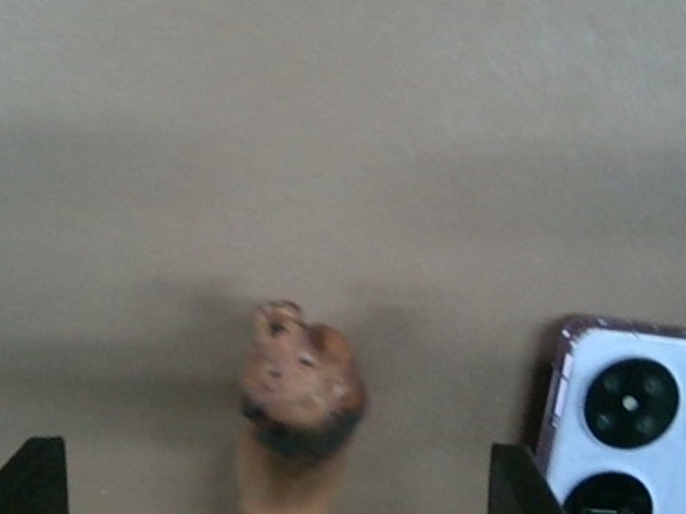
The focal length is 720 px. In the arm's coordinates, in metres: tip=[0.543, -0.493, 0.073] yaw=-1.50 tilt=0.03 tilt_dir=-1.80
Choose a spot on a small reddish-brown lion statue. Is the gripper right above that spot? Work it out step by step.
Small reddish-brown lion statue: pixel (292, 459)
Spot straight below the gripper: (281, 461)
Error right in the picture ≈ 0.003 m
Error up in the picture ≈ -0.002 m
Picture right, in the arm's axes = (cos(yaw), sin(yaw)) = (cos(-1.50), sin(-1.50)) = (0.071, -0.997)
Picture up, in the arm's axes = (-sin(yaw), cos(yaw)) = (0.997, 0.071)
Move = error right × picture right + error up × picture up = 0.003 × (0.071, -0.997) + (-0.002) × (0.997, 0.071) = (-0.002, -0.003) m
Target = tip + move = (0.543, -0.493) + (-0.002, -0.003) = (0.541, -0.496) m
Distance to move = √((-0.002)² + (-0.003)²) = 0.004 m
Lined up (within 0.02 m)? 0.004 < 0.02, so yes
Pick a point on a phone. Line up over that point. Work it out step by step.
Phone: pixel (662, 451)
Spot straight below the gripper: (281, 461)
Error right in the picture ≈ 0.124 m
Error up in the picture ≈ -0.025 m
Picture right, in the arm's axes = (cos(yaw), sin(yaw)) = (cos(-1.50), sin(-1.50)) = (0.071, -0.997)
Picture up, in the arm's axes = (-sin(yaw), cos(yaw)) = (0.997, 0.071)
Move = error right × picture right + error up × picture up = 0.124 × (0.071, -0.997) + (-0.025) × (0.997, 0.071) = (-0.016, -0.125) m
Target = tip + move = (0.543, -0.493) + (-0.016, -0.125) = (0.527, -0.618) m
Distance to move = √((-0.016)² + (-0.125)²) = 0.126 m
Lined up to begin with (within 0.02 m)? 0.126 ≥ 0.02, so no
